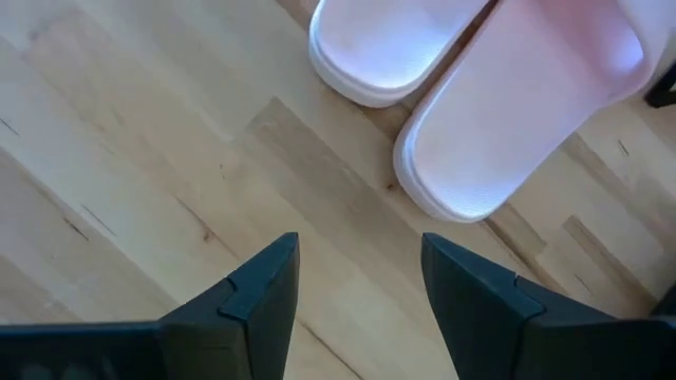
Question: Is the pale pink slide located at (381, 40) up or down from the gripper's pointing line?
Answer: Up.

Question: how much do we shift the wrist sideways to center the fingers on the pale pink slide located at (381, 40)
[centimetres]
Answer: 1.5 cm to the right.

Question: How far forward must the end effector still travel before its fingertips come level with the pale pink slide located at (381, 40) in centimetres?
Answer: 11.9 cm.

